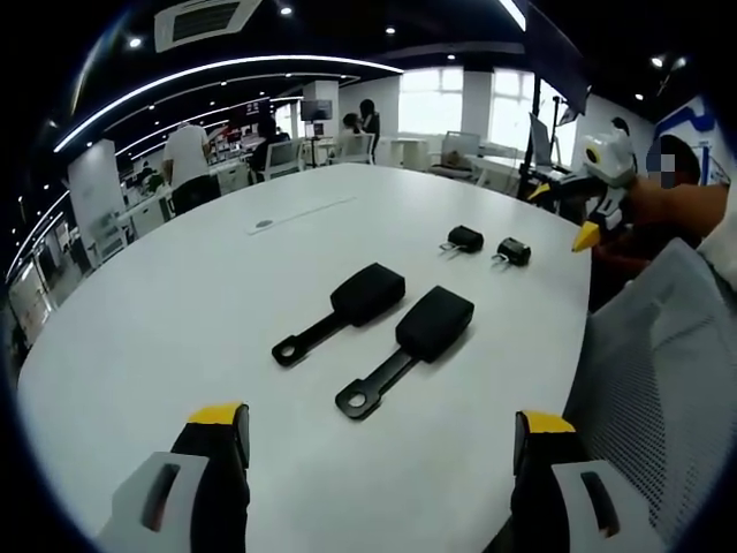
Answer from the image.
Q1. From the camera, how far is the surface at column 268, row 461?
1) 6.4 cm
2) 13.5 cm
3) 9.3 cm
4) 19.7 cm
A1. 2)

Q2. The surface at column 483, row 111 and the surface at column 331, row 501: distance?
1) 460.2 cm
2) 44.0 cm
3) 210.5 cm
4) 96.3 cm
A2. 1)

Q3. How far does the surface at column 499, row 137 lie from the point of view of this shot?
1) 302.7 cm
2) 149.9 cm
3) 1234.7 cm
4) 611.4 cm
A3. 1)

